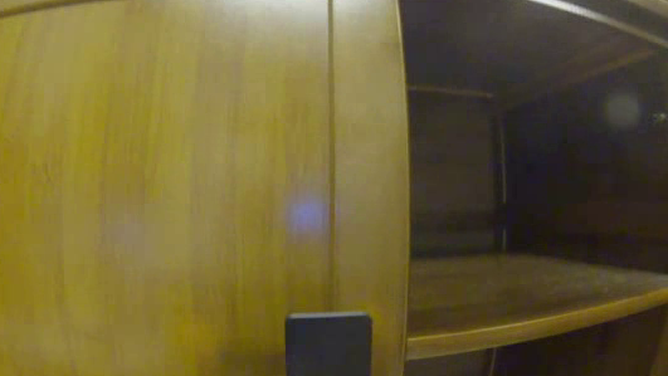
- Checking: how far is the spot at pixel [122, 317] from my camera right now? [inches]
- About 6.4in from the camera.
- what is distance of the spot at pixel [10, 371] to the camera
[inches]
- I'd estimate 5.7in.
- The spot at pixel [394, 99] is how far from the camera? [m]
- Close to 0.189m.
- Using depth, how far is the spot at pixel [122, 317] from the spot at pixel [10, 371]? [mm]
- Roughly 90mm in a straight line.
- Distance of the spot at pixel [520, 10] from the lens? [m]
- 0.246m.
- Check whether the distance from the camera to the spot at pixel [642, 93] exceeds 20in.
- nope
